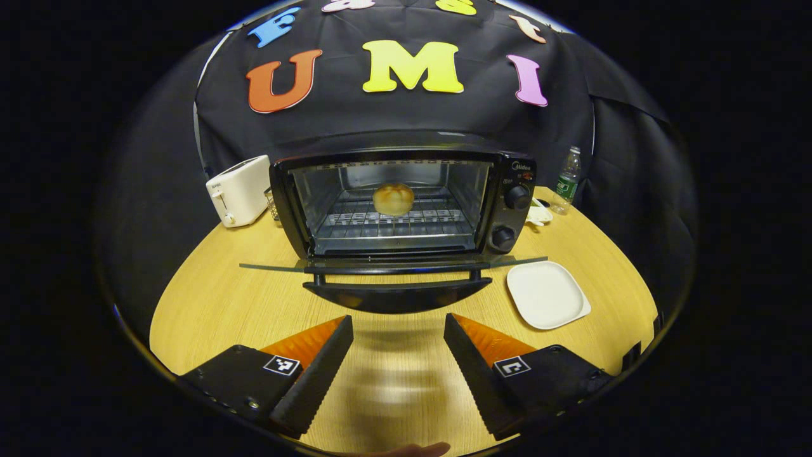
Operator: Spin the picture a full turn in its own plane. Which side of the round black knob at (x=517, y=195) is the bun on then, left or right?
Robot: left
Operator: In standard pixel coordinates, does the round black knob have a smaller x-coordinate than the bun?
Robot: no
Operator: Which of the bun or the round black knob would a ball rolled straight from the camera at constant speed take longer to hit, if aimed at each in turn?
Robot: the bun
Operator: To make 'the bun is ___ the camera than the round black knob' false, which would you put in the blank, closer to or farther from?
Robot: closer to
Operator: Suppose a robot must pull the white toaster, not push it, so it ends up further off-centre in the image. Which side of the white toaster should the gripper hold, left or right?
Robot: left
